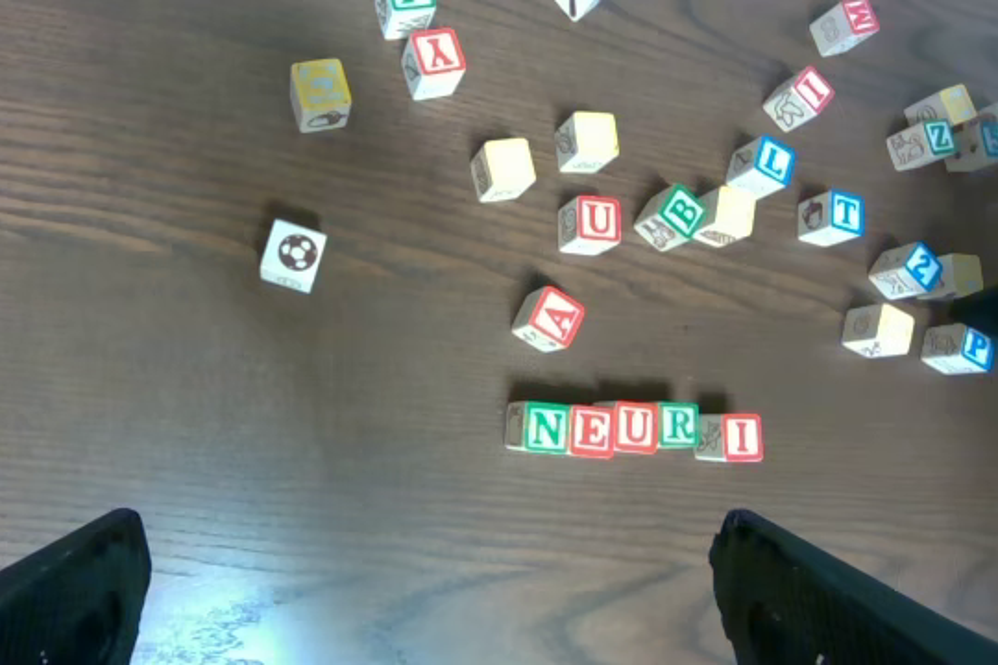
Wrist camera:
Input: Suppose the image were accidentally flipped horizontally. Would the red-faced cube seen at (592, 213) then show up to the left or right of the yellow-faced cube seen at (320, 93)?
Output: left
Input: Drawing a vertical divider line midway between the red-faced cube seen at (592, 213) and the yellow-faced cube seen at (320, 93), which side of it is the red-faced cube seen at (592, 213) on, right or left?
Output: right
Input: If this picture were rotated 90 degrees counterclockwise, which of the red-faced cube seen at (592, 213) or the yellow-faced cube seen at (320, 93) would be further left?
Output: the yellow-faced cube
